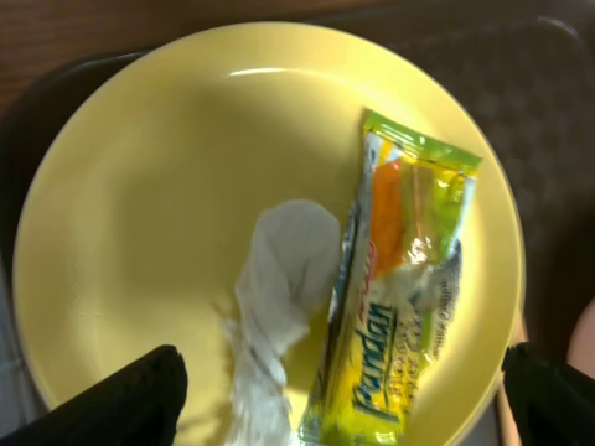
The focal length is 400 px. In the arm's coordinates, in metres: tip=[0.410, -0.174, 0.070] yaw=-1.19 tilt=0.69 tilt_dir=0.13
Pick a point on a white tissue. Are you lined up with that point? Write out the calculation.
White tissue: at (283, 285)
Spot straight below the gripper: (307, 343)
Gap right in the image ≈ -0.011 m
Gap up in the image ≈ 0.021 m
Image right, in the arm's axes = (cos(yaw), sin(yaw)) = (cos(-1.19), sin(-1.19)) = (0.372, -0.928)
Image up, in the arm's axes = (-sin(yaw), cos(yaw)) = (0.928, 0.372)
Move = gap right × image right + gap up × image up = -0.011 × (0.372, -0.928) + 0.021 × (0.928, 0.372) = (0.015, 0.018) m
Goal = tip + move = (0.410, -0.174) + (0.015, 0.018) = (0.425, -0.156) m
Length of the move = √(0.015² + 0.018²) = 0.023 m
Lined up (within 0.02 m)? 0.023 ≥ 0.02, so no
